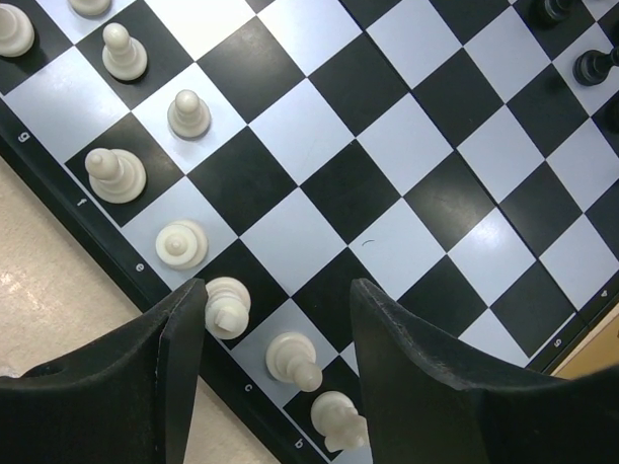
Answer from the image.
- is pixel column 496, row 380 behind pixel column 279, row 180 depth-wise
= no
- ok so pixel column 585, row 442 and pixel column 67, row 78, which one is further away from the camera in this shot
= pixel column 67, row 78
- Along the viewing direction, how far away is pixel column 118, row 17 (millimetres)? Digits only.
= 163
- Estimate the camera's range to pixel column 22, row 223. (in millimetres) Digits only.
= 168
